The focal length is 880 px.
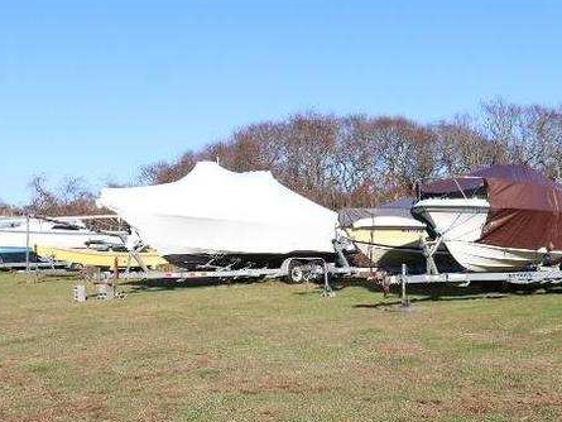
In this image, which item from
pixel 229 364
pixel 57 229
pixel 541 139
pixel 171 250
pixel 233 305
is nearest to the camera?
pixel 229 364

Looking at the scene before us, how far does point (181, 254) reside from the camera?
2186 centimetres

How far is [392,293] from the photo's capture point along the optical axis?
19.0 meters

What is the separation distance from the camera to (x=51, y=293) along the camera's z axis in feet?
72.9

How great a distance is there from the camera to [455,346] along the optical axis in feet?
37.1

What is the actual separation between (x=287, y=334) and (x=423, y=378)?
409 centimetres

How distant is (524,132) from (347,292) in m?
26.4

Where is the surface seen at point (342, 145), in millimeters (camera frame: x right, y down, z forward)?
(3256, -3427, 47024)

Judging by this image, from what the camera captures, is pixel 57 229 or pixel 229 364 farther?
pixel 57 229

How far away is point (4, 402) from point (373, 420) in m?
3.74

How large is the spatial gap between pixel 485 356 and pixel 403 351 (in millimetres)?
1029

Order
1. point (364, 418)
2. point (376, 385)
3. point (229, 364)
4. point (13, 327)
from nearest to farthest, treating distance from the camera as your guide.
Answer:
point (364, 418), point (376, 385), point (229, 364), point (13, 327)

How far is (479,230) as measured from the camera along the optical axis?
17.2 m

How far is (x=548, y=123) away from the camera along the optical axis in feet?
139

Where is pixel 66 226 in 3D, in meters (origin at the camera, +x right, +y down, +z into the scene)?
(-8.08, 0.59, 32.66)

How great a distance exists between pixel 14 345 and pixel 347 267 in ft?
31.9

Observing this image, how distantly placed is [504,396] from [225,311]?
8.99 metres

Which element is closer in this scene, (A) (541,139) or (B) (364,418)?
(B) (364,418)

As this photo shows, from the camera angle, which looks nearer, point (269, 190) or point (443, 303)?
point (443, 303)

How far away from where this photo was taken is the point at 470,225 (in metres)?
17.2

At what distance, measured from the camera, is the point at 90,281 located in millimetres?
26012

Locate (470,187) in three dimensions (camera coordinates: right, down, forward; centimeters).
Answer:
(370, -45, 1753)

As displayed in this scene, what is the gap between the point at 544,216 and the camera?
1775cm
